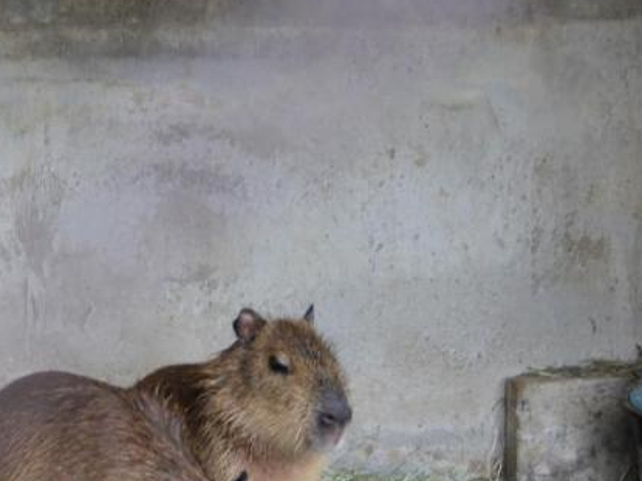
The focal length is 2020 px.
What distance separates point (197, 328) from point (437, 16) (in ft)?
4.06

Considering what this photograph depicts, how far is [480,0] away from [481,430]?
4.54ft

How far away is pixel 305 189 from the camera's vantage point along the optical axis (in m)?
6.35

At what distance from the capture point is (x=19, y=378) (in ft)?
19.6

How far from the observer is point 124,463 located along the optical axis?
5.24 m

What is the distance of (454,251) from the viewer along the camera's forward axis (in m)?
6.50

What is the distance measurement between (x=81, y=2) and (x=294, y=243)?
1.01 metres

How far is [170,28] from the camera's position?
20.2 feet

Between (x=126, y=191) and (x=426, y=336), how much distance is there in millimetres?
1087

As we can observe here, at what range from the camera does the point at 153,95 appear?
6.17 metres

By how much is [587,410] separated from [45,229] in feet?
6.05

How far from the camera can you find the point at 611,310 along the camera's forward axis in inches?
263

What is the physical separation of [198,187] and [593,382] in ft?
4.72

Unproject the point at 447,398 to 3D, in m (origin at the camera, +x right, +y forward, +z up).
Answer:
(0.41, 6.54, -0.51)

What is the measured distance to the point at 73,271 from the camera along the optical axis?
6179 millimetres

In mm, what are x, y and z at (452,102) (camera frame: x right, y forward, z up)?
(416, 6434, 436)

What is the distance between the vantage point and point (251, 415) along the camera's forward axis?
5544 millimetres

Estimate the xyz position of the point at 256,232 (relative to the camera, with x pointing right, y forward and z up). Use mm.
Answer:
(-203, 6319, 24)
